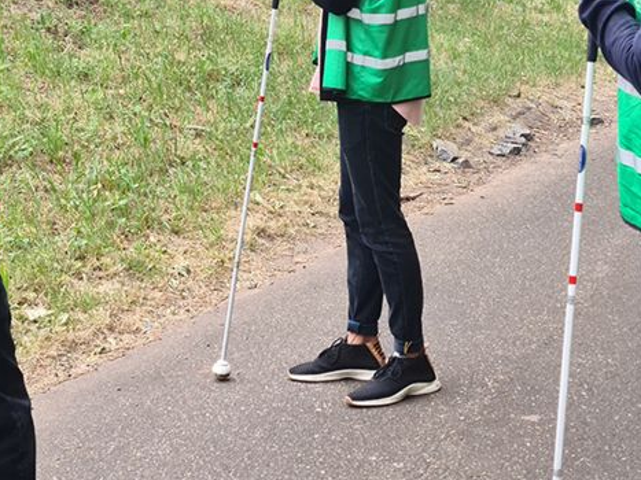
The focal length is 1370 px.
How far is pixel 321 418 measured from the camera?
4.86 metres

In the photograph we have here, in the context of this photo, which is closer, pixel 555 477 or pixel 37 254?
pixel 555 477

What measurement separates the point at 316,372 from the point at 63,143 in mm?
3038

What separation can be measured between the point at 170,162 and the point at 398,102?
3319 mm

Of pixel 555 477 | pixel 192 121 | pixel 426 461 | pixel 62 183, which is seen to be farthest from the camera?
pixel 192 121

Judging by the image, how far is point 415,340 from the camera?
499 cm

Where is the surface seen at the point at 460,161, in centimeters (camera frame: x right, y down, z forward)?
(92, -52, 898)

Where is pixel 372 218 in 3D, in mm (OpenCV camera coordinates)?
(186, -78, 4863)

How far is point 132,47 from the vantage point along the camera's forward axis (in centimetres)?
966

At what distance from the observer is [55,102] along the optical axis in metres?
8.34

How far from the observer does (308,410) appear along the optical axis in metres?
4.95

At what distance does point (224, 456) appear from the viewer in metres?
4.58

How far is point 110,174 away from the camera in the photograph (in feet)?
24.3

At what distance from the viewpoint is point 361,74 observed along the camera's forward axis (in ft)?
15.4

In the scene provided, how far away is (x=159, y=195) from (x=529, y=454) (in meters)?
3.31

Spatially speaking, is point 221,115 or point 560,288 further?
point 221,115

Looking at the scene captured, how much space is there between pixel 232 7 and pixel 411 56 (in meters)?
6.82

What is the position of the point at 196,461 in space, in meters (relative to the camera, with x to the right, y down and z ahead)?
(-0.41, 0.73, 4.56)

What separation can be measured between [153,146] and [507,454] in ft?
13.1

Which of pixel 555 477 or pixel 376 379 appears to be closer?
pixel 555 477

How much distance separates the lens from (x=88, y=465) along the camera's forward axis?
459cm

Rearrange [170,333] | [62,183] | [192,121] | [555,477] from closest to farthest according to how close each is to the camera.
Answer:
[555,477], [170,333], [62,183], [192,121]

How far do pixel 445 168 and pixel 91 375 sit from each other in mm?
3928
